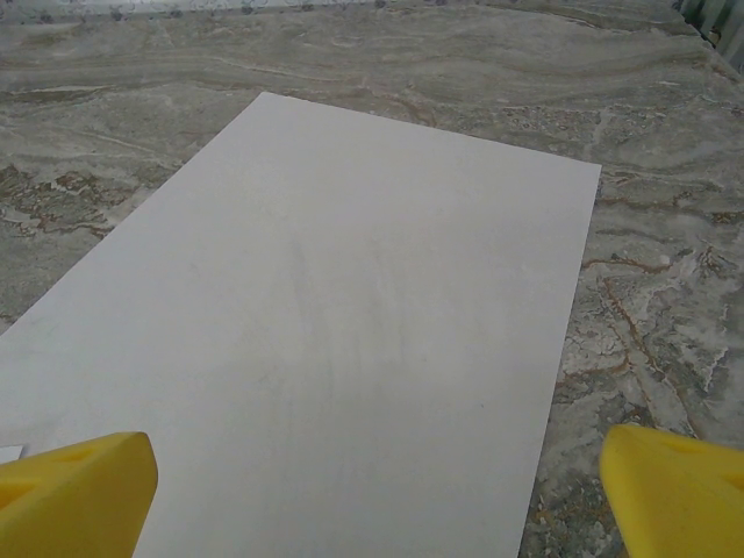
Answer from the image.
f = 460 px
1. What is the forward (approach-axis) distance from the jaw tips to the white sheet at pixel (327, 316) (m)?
Approximately 0.092 m.
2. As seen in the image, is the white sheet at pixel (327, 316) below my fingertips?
No.
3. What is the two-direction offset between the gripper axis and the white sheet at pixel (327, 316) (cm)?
You'd move 2.0 cm left and 2.1 cm down.
